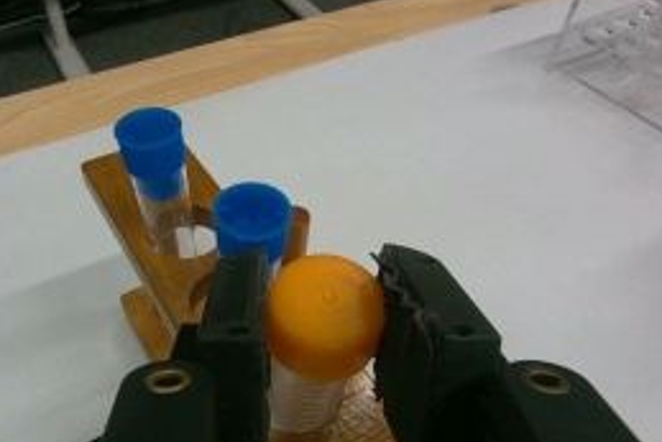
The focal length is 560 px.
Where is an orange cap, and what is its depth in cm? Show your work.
Pixel: (325, 297)
Opposite edges: (324, 256), (324, 379)
Span in pixels = 379 - 256 = 123 px
Physical span ≈ 2.0 cm
Depth = focal length × physical span / span in pixels = 560 × 2.0 / 123 = 9.1 cm
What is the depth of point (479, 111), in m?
0.357
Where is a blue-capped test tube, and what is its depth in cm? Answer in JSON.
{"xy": [149, 131], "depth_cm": 13.4}
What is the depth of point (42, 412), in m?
0.218
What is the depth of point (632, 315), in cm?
25.3
